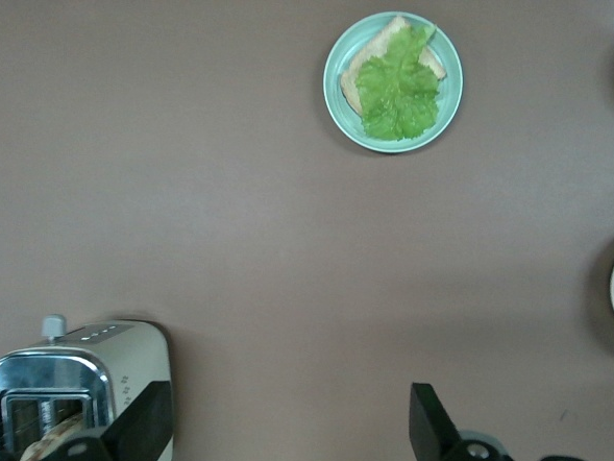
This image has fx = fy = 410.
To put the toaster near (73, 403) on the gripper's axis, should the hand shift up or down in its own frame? down
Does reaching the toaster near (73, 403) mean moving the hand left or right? left
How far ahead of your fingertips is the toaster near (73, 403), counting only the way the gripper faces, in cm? approx. 29.8 cm
